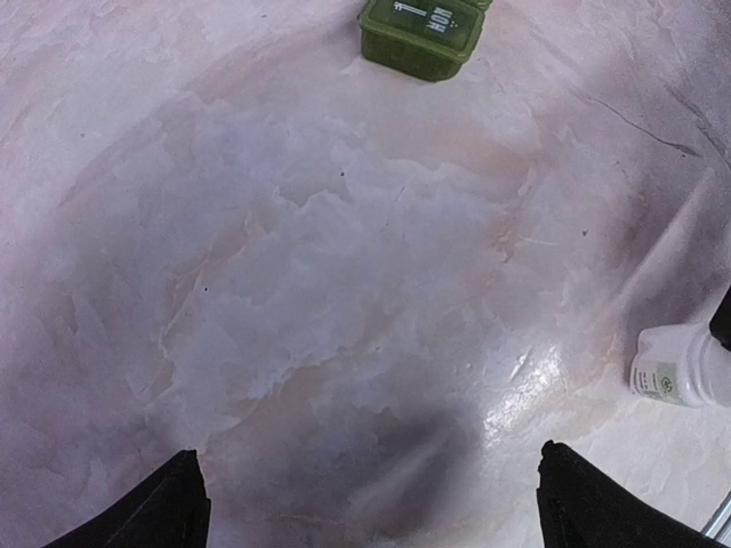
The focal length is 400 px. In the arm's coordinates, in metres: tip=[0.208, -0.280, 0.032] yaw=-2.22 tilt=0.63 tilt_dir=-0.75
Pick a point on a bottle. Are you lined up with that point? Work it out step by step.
Bottle: pixel (681, 364)
Where the gripper would land, going straight down: (365, 448)
Error right in the picture ≈ 0.095 m
Error up in the picture ≈ 0.020 m
Picture right, in the arm's axes = (cos(yaw), sin(yaw)) = (cos(-2.22), sin(-2.22)) = (-0.605, -0.797)
Picture up, in the arm's axes = (-sin(yaw), cos(yaw)) = (0.797, -0.605)
Move = error right · picture right + error up · picture up = 0.095 · (-0.605, -0.797) + 0.020 · (0.797, -0.605) = (-0.042, -0.088) m
New position = tip + move = (0.208, -0.280) + (-0.042, -0.088) = (0.166, -0.368) m
Length of the move = √((-0.042)² + (-0.088)²) = 0.098 m
Lined up (within 0.02 m)? 0.098 ≥ 0.02, so no
